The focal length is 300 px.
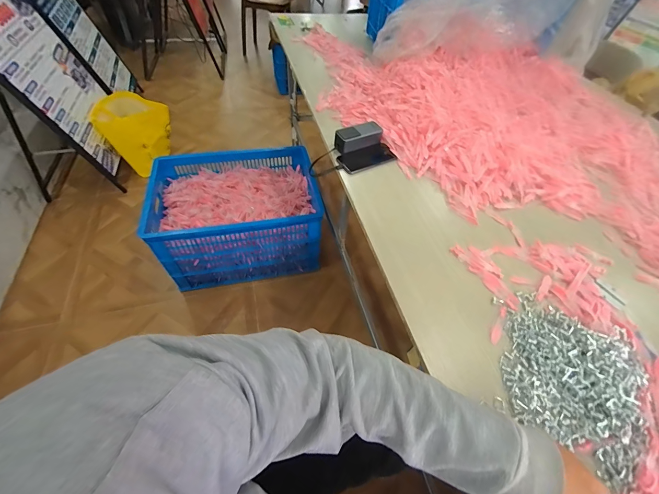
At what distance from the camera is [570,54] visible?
1.214m

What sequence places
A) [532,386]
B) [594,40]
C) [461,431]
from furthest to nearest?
[594,40] > [532,386] > [461,431]

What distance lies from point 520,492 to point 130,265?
1.610m

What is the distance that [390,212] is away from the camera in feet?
2.356

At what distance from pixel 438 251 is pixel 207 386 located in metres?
0.528

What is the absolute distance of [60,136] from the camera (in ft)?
5.810

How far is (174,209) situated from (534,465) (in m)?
1.358

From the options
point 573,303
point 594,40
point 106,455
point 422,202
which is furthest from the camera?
point 594,40

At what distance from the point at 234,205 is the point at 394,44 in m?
0.894

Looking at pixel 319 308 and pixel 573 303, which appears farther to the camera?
pixel 319 308

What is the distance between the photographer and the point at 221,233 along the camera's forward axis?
1139 mm

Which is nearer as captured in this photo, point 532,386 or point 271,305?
point 532,386

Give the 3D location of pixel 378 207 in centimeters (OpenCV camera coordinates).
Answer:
(11.8, -9.6, 72.2)

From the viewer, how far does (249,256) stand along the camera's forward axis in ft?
4.259

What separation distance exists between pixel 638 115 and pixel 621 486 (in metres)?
1.286

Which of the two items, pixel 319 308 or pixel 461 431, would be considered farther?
pixel 319 308

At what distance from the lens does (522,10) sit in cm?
108.4

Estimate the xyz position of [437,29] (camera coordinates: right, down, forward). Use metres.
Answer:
(0.369, -0.743, 1.011)

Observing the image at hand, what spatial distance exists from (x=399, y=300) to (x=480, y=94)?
2.444 feet

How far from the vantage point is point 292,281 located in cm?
146.3

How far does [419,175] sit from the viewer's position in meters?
0.787

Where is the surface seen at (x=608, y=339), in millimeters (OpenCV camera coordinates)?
(457, 152, 486)

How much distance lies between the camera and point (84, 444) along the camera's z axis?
0.159 metres
